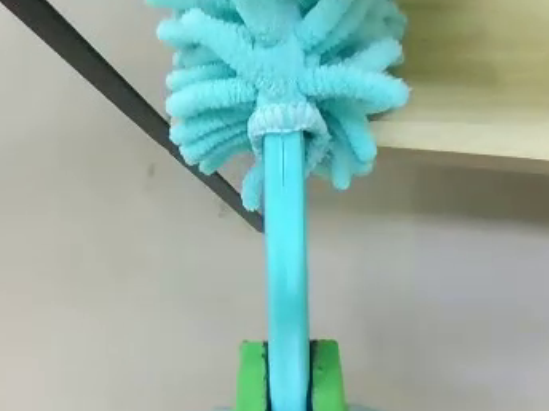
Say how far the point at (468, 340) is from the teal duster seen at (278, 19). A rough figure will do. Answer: 25 centimetres.
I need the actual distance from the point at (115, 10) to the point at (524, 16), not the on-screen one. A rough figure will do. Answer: 33 centimetres.
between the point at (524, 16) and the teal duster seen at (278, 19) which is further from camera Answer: The point at (524, 16).
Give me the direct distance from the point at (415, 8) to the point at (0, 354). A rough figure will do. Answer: 36 centimetres.
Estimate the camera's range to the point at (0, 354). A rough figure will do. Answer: 38 centimetres.
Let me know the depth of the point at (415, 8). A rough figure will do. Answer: 20 centimetres.
